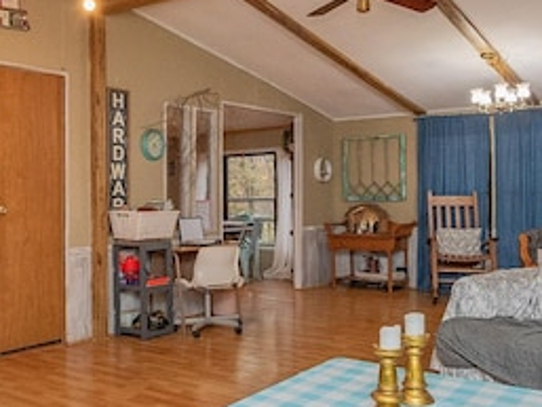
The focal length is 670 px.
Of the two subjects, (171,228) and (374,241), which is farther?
(374,241)

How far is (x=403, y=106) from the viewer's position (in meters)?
8.08

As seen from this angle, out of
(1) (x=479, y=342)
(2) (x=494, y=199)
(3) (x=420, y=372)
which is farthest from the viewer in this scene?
(2) (x=494, y=199)

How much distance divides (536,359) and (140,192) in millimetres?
3622

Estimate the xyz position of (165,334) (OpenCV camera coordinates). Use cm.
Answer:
(-88, 107, 545)

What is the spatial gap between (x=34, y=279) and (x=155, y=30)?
249 cm

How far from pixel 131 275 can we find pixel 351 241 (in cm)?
342

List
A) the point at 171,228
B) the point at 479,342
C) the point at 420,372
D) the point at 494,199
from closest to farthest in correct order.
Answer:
the point at 420,372 → the point at 479,342 → the point at 171,228 → the point at 494,199

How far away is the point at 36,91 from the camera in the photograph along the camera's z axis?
4.99 m

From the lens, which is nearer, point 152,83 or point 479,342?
point 479,342

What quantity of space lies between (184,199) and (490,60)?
3.08m

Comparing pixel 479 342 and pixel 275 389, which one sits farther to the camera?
pixel 479 342

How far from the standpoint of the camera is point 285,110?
786cm

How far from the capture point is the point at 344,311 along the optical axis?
6632mm

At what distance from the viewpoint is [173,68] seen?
618 centimetres

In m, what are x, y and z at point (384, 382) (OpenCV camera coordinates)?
(0.35, 0.56, 2.13)

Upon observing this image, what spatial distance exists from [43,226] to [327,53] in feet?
10.6

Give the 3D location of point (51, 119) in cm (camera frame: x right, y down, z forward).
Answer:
(-172, -66, 511)

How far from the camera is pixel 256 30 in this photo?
621 centimetres

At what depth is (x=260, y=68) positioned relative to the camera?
713 centimetres

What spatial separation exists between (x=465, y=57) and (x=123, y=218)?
3492 mm

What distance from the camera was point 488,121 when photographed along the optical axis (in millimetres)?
7880

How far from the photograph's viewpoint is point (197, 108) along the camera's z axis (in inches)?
253
